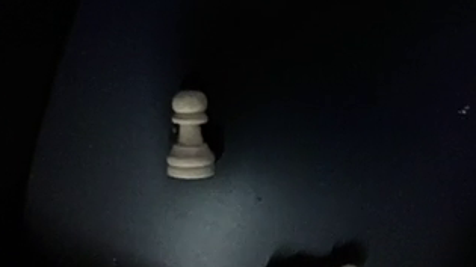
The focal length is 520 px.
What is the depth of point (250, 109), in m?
0.170
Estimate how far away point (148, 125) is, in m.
0.171
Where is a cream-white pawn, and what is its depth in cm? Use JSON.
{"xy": [189, 159], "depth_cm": 15.9}
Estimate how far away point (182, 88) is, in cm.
16.9
